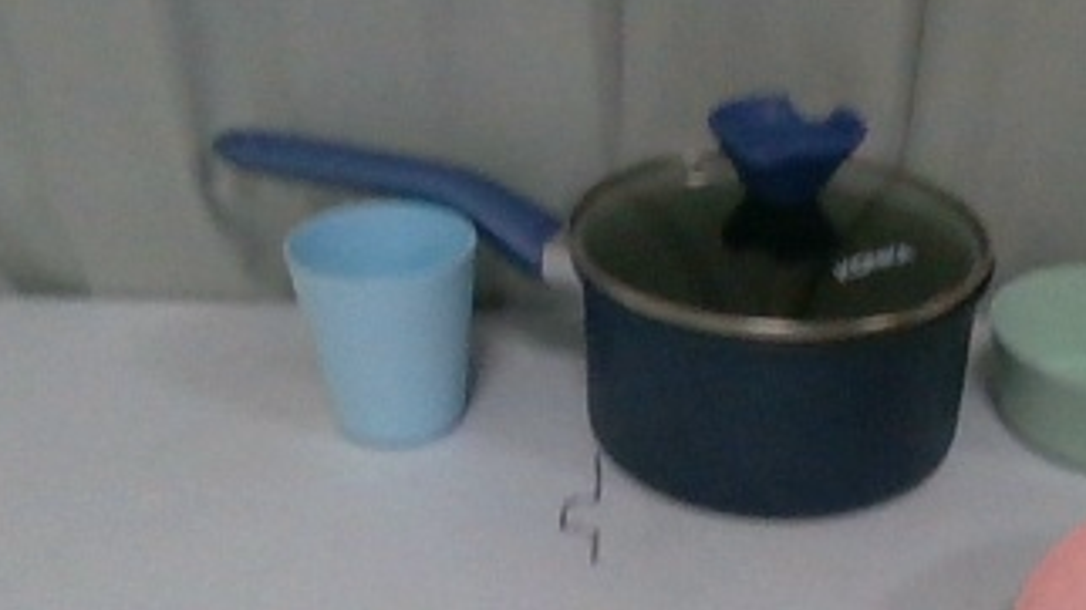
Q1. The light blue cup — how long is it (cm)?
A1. about 10.3 cm

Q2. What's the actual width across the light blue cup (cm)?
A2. about 6.5 cm

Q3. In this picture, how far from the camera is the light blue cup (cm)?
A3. about 53.3 cm

